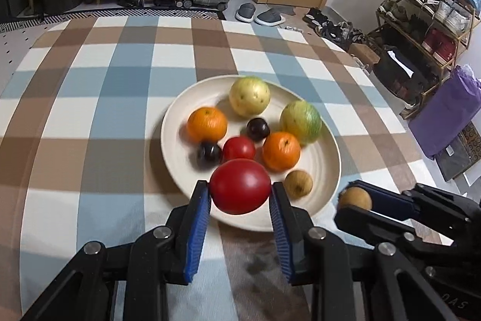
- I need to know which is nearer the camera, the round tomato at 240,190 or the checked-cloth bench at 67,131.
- The round tomato.
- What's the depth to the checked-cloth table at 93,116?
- 23.9 centimeters.
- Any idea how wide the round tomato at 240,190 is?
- 3.2 centimeters.
